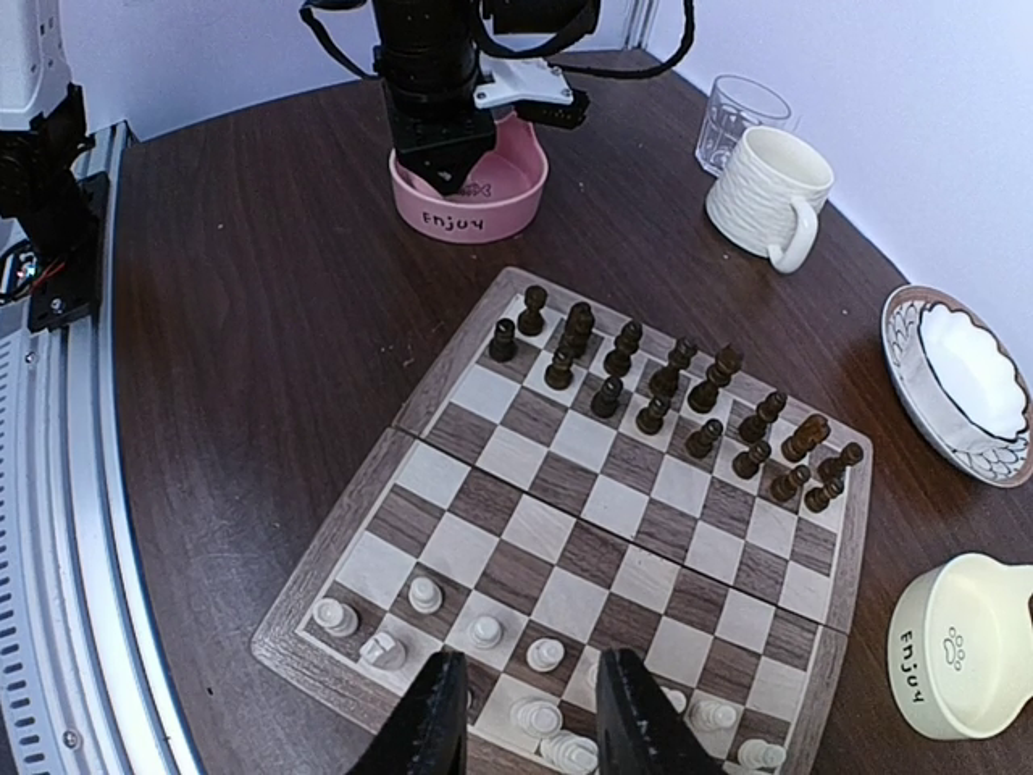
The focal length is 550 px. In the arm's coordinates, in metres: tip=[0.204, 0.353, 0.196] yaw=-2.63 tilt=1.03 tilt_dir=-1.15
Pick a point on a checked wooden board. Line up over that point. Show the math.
Checked wooden board: pixel (560, 523)
Where the gripper would land: (488, 702)
Error right in the image ≈ 0.036 m
Error up in the image ≈ 0.090 m
Image right, in the arm's axes = (cos(yaw), sin(yaw)) = (cos(-2.63), sin(-2.63)) = (-0.872, -0.490)
Image up, in the arm's axes = (-sin(yaw), cos(yaw)) = (0.490, -0.872)
Move = error right × image right + error up × image up = 0.036 × (-0.872, -0.490) + 0.090 × (0.490, -0.872) = (0.013, -0.096) m
New position = tip + move = (0.204, 0.353) + (0.013, -0.096) = (0.217, 0.257) m
Length of the move = √(0.013² + (-0.096)²) = 0.097 m
Already lined up (within 0.02 m)? 0.097 ≥ 0.02, so no
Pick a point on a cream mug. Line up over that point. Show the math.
Cream mug: pixel (765, 202)
Where the gripper would land: (488, 702)
Error right in the image ≈ 0.220 m
Error up in the image ≈ 0.348 m
Image right, in the arm's axes = (cos(yaw), sin(yaw)) = (cos(-2.63), sin(-2.63)) = (-0.872, -0.490)
Image up, in the arm's axes = (-sin(yaw), cos(yaw)) = (0.490, -0.872)
Move = error right × image right + error up × image up = 0.220 × (-0.872, -0.490) + 0.348 × (0.490, -0.872) = (-0.021, -0.411) m
New position = tip + move = (0.204, 0.353) + (-0.021, -0.411) = (0.183, -0.058) m
Length of the move = √((-0.021)² + (-0.411)²) = 0.412 m
Already lined up (within 0.02 m)? 0.412 ≥ 0.02, so no
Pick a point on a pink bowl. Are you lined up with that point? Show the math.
Pink bowl: pixel (493, 209)
Where the gripper would land: (488, 702)
Error right in the image ≈ -0.005 m
Error up in the image ≈ 0.316 m
Image right, in the arm's axes = (cos(yaw), sin(yaw)) = (cos(-2.63), sin(-2.63)) = (-0.872, -0.490)
Image up, in the arm's axes = (-sin(yaw), cos(yaw)) = (0.490, -0.872)
Move = error right × image right + error up × image up = -0.005 × (-0.872, -0.490) + 0.316 × (0.490, -0.872) = (0.159, -0.273) m
New position = tip + move = (0.204, 0.353) + (0.159, -0.273) = (0.363, 0.080) m
Length of the move = √(0.159² + (-0.273)²) = 0.316 m
Lined up (within 0.02 m)? 0.316 ≥ 0.02, so no
